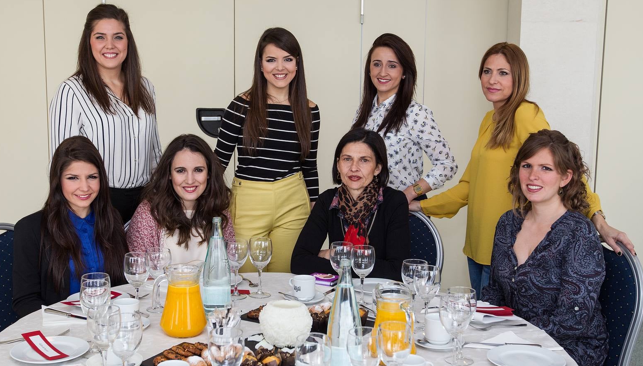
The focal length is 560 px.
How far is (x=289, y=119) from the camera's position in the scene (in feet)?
8.36

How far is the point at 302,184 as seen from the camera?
264 centimetres

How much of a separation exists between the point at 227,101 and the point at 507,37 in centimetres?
201

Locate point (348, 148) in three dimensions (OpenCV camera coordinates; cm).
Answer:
(11, -14, 233)

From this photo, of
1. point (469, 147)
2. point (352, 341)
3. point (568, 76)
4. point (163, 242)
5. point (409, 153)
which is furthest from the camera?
point (469, 147)

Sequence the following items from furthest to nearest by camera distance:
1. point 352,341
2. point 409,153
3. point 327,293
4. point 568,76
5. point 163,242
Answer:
point 568,76
point 409,153
point 163,242
point 327,293
point 352,341

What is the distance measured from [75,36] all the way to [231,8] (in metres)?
1.05

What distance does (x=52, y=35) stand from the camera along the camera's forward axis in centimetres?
369

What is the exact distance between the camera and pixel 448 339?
4.38 ft

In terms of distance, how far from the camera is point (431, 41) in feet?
13.2

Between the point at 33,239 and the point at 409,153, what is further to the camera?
the point at 409,153

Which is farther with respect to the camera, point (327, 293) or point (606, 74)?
point (606, 74)

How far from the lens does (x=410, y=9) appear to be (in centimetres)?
400

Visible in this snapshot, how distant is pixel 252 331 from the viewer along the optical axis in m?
1.43

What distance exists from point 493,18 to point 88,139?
298 centimetres

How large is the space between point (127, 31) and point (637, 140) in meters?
3.15

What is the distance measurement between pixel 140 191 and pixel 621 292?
191cm

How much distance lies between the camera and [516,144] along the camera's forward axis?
232 cm

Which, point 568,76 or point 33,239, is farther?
point 568,76

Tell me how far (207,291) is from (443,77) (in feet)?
9.86

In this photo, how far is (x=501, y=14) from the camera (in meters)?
3.98

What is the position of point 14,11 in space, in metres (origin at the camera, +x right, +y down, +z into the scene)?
(-1.98, -1.11, 3.62)

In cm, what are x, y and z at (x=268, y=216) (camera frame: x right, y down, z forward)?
(-24, 15, 252)
